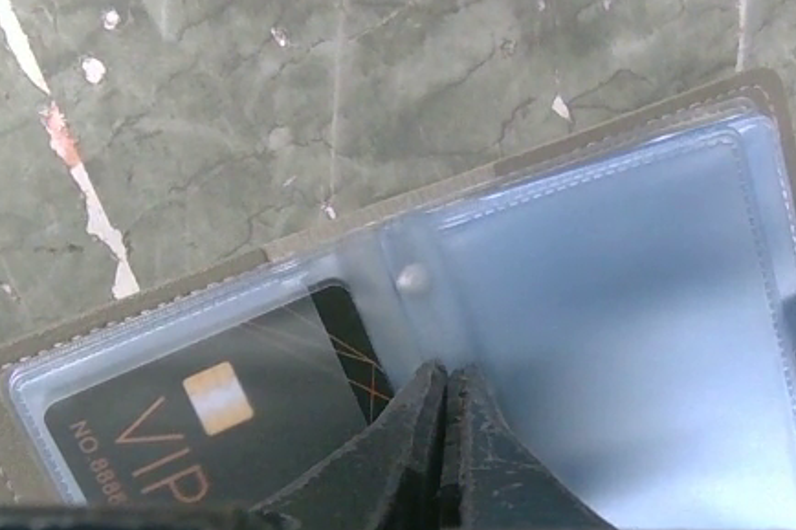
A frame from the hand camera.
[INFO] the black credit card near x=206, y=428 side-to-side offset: left 0.040 meters
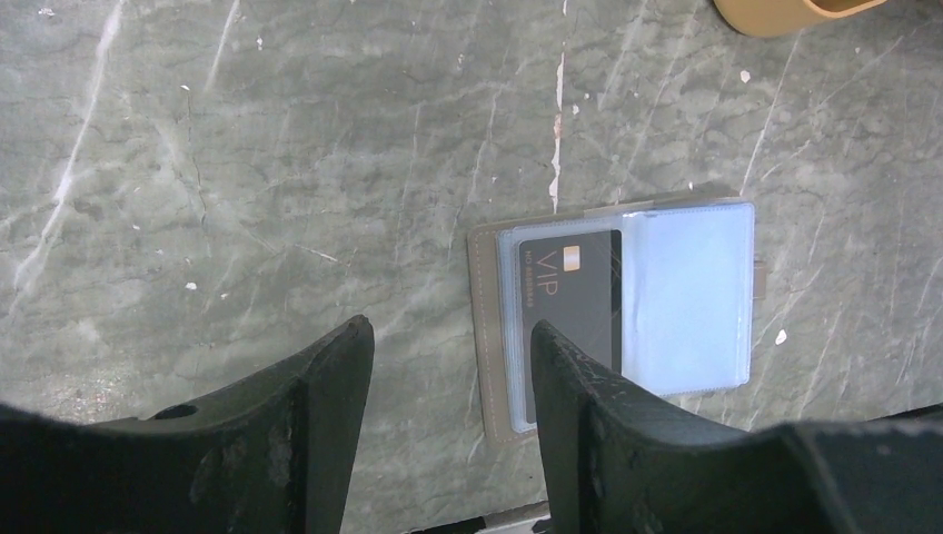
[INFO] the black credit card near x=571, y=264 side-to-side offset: right 0.051 meters
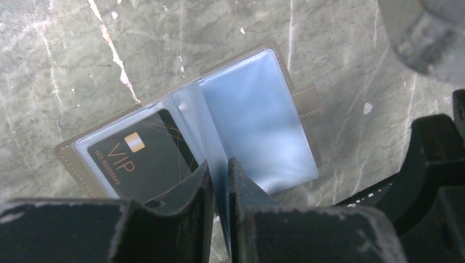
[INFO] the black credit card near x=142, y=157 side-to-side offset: left 0.054 meters
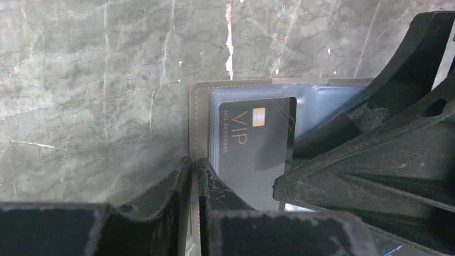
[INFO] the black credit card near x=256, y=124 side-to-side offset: right 0.037 meters
